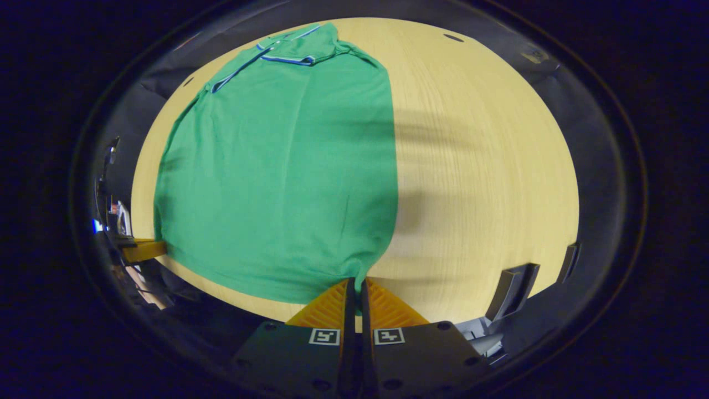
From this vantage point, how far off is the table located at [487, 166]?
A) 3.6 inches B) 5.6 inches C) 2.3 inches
B)

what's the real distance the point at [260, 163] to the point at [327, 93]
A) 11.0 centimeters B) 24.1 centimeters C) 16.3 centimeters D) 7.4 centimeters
A)

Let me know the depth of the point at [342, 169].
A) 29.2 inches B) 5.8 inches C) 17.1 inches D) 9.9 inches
B)

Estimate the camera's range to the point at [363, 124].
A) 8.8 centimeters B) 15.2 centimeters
B)

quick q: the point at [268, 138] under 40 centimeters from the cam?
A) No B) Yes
B)

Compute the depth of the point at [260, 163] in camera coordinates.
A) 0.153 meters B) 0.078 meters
A)

